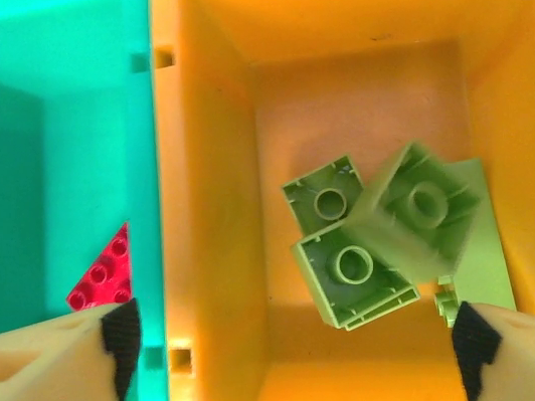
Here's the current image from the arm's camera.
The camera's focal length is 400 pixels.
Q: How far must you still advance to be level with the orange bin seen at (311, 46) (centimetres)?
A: Around 11.4 cm forward.
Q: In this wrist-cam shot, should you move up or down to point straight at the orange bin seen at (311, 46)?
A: Move the hand up.
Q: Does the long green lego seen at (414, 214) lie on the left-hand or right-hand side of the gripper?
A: right
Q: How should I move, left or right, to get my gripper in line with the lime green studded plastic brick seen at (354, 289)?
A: Right, I think.
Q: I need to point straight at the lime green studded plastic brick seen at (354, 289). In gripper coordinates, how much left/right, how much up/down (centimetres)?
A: The gripper should go 2.1 cm right and 2.5 cm down.
